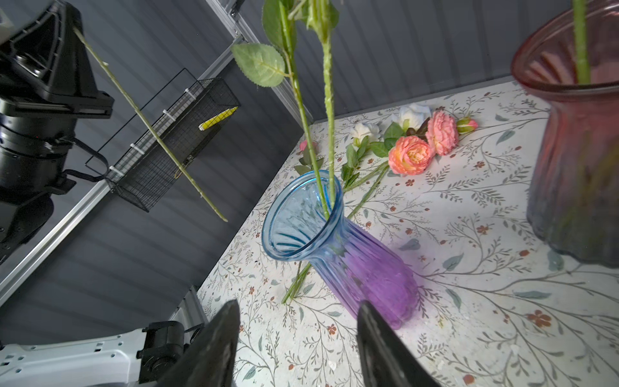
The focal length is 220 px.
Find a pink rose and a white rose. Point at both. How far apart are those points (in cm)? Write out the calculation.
Pink rose: at (411, 155), depth ~ 40.7 cm
White rose: at (364, 129), depth ~ 52.8 cm
Gap in the image plane ~ 9.1 cm
Depth gap = 52.8 - 40.7 = 12.1 cm
Distance = sqrt(gap in the image plane**2 + depth gap**2) = sqrt(9.1**2 + 12.1**2) = 15.1 cm
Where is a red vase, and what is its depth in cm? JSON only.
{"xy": [542, 57], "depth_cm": 16.9}
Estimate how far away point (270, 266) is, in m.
0.544
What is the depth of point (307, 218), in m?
0.259
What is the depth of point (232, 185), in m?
0.793
